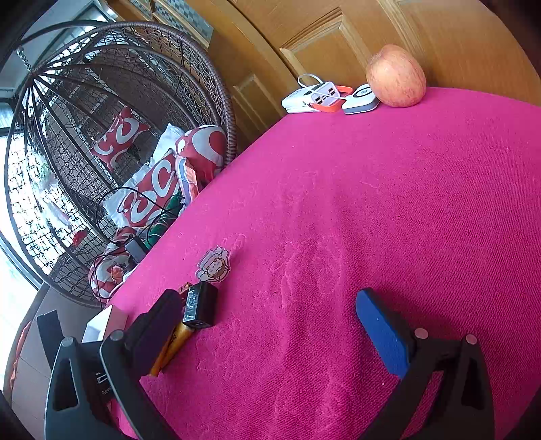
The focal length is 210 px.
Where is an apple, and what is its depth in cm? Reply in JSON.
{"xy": [396, 76], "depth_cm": 15.8}
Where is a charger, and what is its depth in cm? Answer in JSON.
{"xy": [200, 306], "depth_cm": 17.7}
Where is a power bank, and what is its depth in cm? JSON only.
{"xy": [311, 96], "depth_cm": 33.2}
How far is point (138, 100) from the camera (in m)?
0.727
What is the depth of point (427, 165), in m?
0.131
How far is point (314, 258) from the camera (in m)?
0.157
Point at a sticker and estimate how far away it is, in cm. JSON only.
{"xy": [214, 264], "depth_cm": 20.7}
